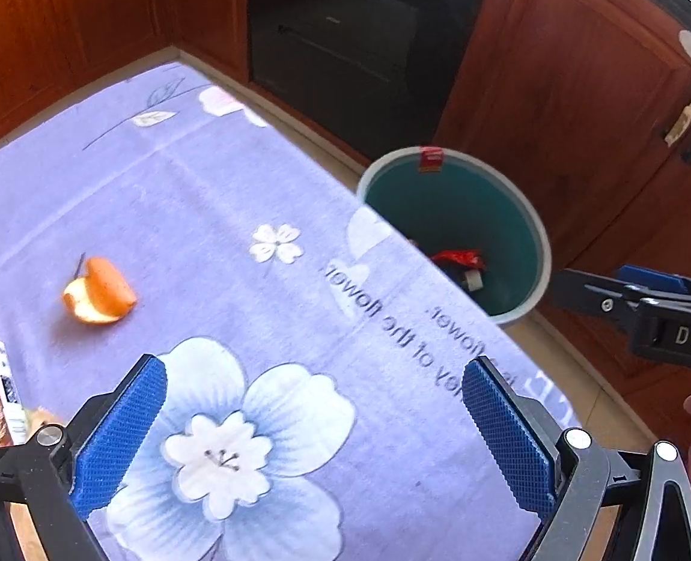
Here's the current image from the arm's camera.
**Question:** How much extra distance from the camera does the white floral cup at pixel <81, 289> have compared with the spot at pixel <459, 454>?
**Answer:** I can't answer that: there isn't a white floral cup in the photo.

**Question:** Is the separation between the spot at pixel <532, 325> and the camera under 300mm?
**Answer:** nope

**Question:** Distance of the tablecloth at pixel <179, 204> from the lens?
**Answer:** 274mm

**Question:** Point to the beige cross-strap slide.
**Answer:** I don't see the beige cross-strap slide anywhere in the frame.

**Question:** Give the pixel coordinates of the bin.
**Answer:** <532, 228>

